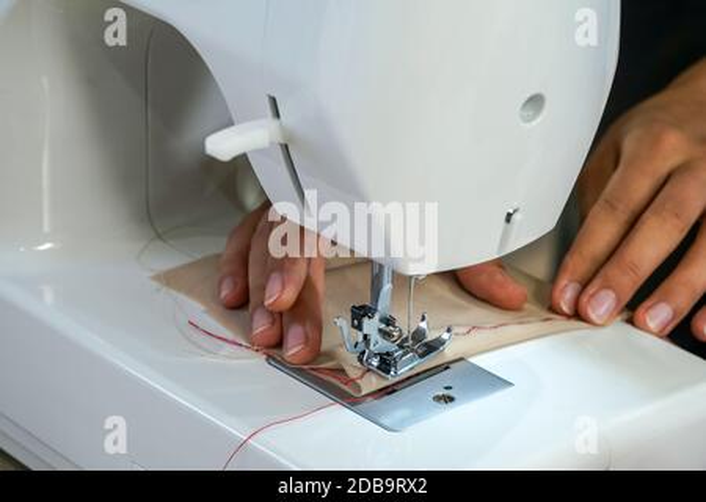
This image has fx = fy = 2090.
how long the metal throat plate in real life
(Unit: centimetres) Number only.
8.5
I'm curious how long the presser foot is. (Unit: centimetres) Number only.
3.8
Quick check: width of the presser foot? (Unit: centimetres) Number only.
2.1
